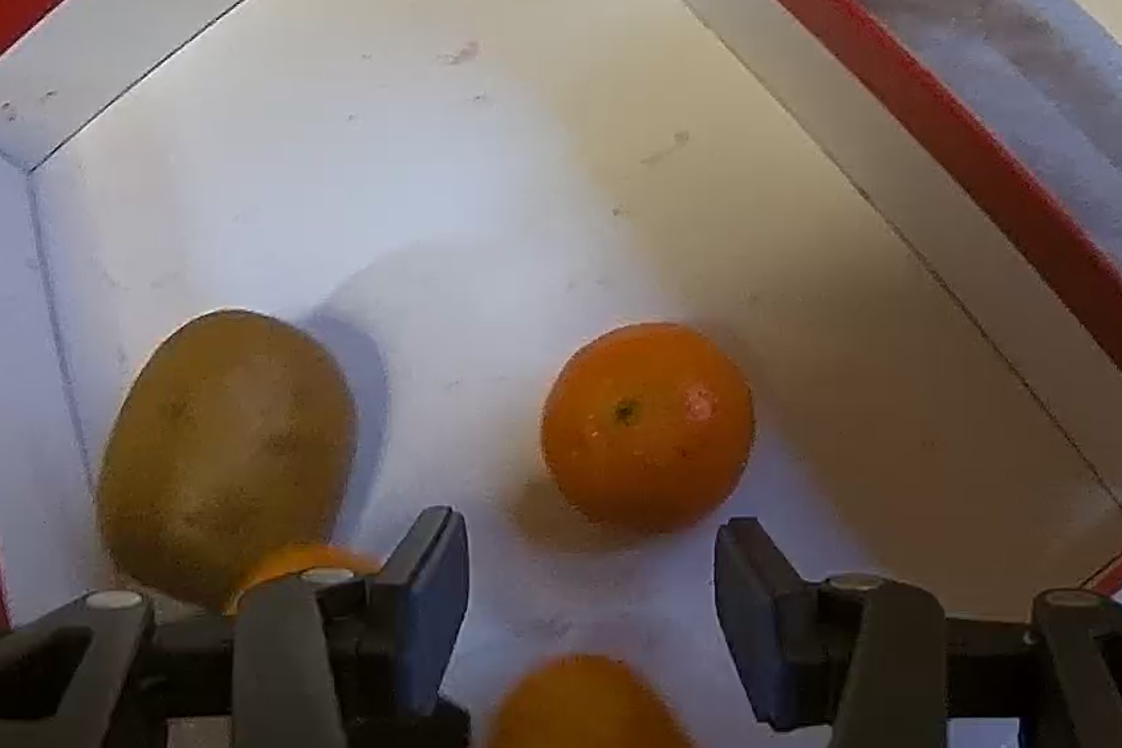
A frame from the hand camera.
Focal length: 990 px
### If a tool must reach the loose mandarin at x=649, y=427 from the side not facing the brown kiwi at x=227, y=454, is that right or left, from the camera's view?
Right

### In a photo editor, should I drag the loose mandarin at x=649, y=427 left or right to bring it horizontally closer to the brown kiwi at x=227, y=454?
Left

